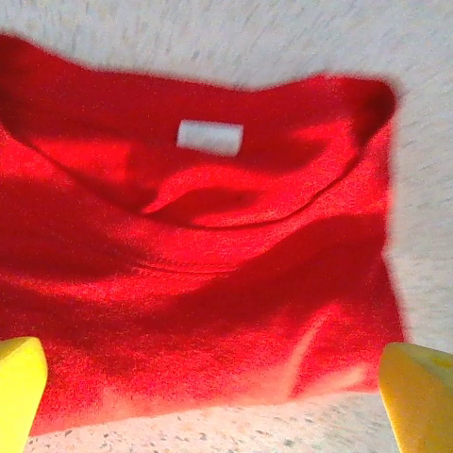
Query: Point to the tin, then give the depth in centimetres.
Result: Tin not visible.
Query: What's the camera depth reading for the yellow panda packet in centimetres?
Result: Can't see any yellow panda packet.
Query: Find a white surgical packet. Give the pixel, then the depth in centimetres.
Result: No white surgical packet in this image.
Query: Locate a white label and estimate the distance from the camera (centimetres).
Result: x=209, y=137, 14.9 centimeters
